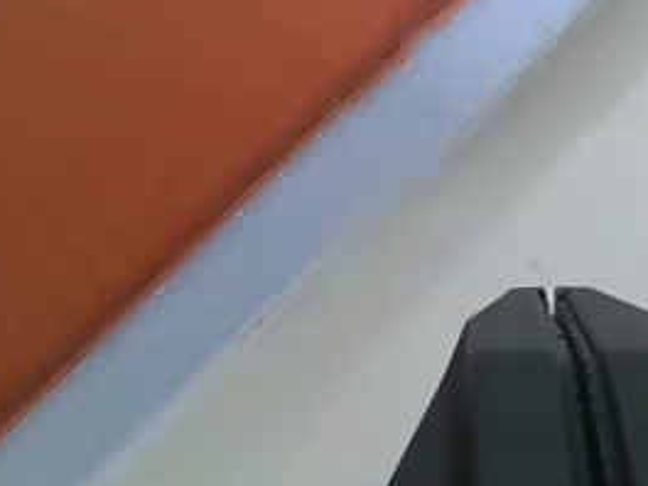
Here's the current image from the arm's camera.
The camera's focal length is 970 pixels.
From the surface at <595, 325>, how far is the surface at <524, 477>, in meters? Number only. 0.020
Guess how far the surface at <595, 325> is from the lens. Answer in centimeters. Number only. 7.9
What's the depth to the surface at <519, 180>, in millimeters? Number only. 145
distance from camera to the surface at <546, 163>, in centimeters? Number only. 14.6
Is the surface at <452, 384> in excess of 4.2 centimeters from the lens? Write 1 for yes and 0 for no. 1
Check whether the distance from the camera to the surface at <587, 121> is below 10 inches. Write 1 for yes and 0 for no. 1
